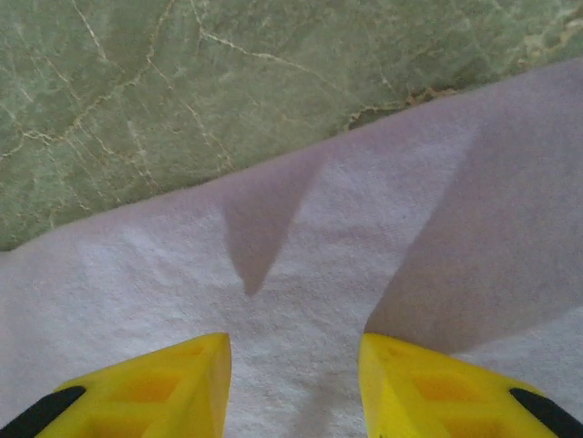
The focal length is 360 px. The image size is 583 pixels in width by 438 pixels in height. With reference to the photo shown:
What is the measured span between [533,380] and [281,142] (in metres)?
0.082

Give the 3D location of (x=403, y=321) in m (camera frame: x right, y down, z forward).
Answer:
(0.027, 0.026, 0.088)

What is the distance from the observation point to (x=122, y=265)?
0.364 ft

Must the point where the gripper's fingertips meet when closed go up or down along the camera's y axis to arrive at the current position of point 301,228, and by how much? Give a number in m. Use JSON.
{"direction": "up", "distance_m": 0.032}

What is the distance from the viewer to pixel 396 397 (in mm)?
63

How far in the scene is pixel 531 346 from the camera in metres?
0.081

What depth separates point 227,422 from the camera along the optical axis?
0.383ft

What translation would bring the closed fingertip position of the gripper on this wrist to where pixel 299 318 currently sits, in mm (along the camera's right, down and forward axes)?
(1, -8, 3)

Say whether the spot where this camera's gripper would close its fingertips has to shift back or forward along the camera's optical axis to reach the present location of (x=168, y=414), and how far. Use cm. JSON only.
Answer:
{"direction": "back", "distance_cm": 3.7}

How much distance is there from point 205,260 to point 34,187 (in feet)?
0.207

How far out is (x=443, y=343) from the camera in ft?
0.287

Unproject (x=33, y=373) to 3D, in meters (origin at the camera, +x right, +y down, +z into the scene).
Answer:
(-0.106, 0.064, 0.143)

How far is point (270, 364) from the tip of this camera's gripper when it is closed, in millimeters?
16

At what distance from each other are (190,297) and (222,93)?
0.059 m

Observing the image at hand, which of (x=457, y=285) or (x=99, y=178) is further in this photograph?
(x=99, y=178)

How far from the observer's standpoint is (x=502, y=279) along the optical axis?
0.259 ft

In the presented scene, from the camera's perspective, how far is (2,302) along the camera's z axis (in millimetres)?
135

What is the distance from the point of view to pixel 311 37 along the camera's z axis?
0.076m

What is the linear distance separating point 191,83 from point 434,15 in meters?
0.056

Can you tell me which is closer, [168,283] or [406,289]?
[406,289]

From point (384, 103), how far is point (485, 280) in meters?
0.046

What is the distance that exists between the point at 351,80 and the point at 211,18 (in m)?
0.035

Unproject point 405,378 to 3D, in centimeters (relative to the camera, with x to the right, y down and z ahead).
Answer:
(2.1, 3.1, 6.8)

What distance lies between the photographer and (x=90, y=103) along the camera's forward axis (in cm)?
9.7
